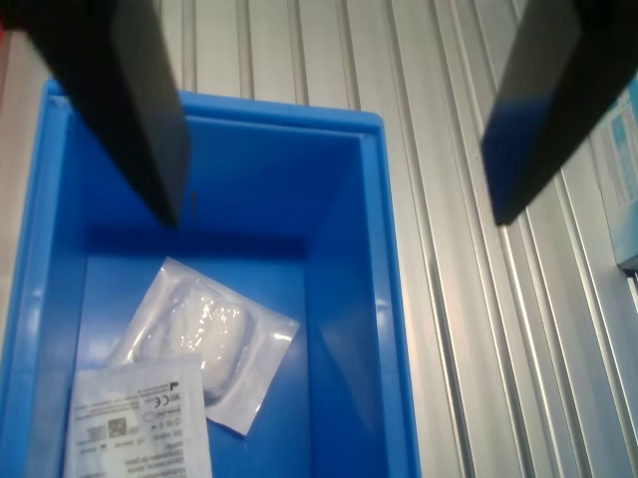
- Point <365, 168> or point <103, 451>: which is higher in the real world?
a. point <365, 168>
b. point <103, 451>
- a. point <365, 168>
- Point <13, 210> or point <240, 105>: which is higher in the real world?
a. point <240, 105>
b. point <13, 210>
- a. point <240, 105>
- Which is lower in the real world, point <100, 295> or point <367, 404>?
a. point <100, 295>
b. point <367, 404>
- a. point <100, 295>
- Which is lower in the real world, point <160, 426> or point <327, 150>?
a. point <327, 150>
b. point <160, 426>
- b. point <160, 426>
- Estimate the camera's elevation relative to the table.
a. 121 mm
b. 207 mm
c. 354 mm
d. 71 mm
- c. 354 mm
